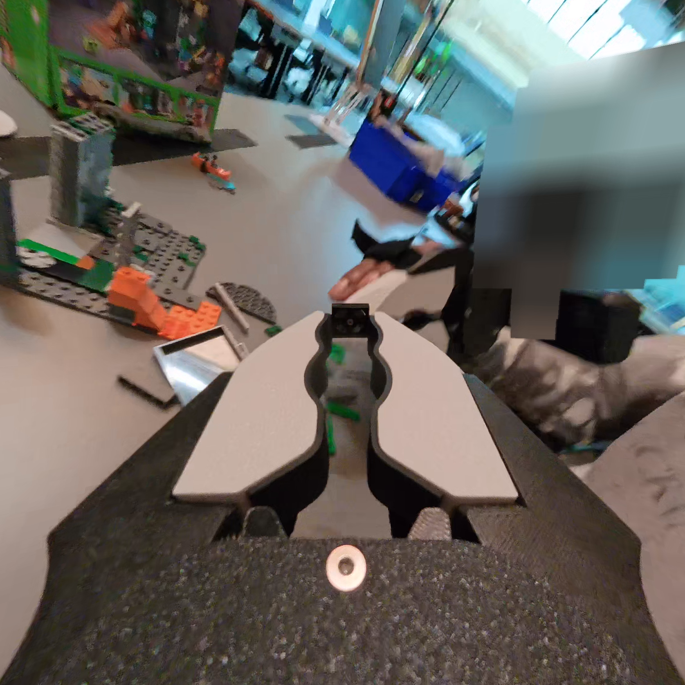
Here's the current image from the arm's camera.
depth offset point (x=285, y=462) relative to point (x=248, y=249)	-0.296 m
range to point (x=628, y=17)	3.268 m
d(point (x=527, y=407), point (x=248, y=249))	0.355 m
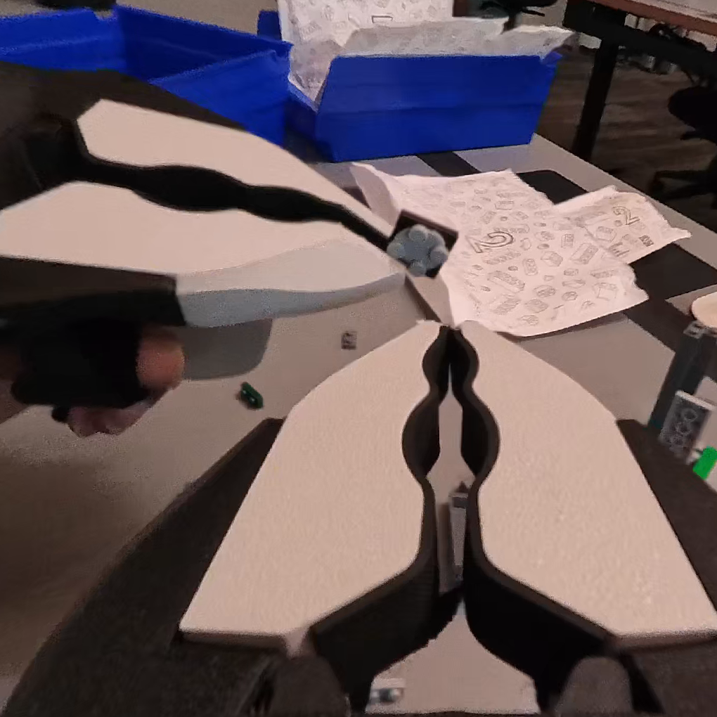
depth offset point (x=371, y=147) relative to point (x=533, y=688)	0.405 m
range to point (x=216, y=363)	0.171 m
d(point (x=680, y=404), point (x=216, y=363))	0.189 m
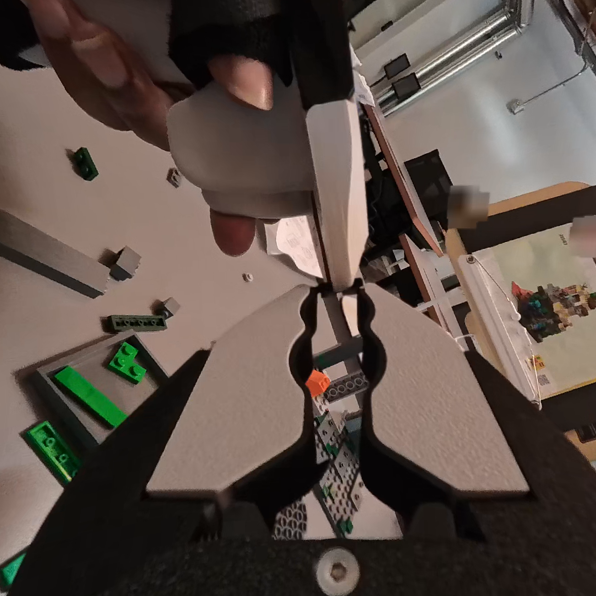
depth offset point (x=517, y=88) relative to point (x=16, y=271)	4.081 m
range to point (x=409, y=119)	4.879 m
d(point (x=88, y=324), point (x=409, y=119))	5.509 m
